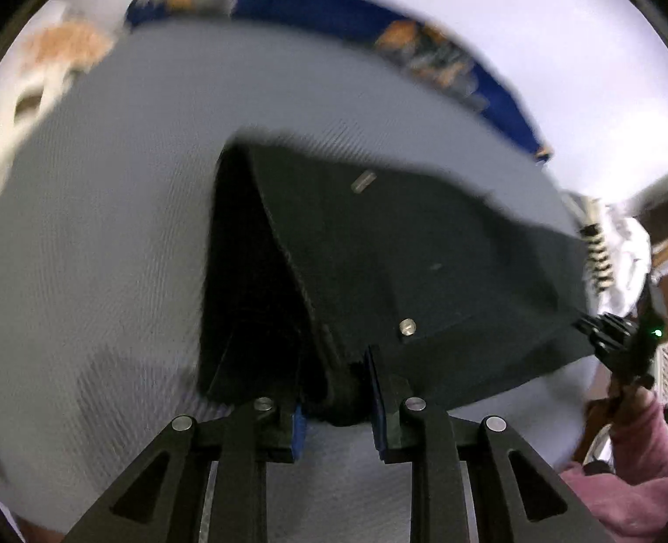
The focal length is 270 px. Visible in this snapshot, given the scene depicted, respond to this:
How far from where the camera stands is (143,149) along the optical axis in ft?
0.586

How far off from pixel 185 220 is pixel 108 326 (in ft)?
0.320

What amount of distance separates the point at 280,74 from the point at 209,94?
0.099m

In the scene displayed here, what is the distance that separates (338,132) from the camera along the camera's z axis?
0.267m

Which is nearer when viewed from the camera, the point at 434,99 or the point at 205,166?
the point at 205,166

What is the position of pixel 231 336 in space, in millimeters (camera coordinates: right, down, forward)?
(-65, 40, 156)

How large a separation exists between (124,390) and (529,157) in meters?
0.926

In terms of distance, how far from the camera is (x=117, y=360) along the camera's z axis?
0.130m

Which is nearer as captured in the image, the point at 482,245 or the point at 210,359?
the point at 210,359

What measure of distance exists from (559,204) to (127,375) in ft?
3.161

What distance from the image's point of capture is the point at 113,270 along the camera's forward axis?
5.73 inches

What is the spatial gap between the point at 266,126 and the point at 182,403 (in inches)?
9.86

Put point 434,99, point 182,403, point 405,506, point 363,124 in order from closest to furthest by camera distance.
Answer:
1. point 182,403
2. point 405,506
3. point 363,124
4. point 434,99

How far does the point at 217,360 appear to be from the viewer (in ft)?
0.498

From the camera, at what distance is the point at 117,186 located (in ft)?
0.529

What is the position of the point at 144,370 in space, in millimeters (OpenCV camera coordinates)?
(-125, 64, 136)

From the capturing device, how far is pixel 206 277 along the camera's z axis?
0.169m

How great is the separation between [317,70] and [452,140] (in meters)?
0.234

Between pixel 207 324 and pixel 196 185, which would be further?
pixel 196 185

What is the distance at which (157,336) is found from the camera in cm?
14.8

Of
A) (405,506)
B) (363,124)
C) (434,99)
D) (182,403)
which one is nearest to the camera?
(182,403)

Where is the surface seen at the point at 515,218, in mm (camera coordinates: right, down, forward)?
(304, -91, 372)

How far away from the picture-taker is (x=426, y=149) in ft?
1.061
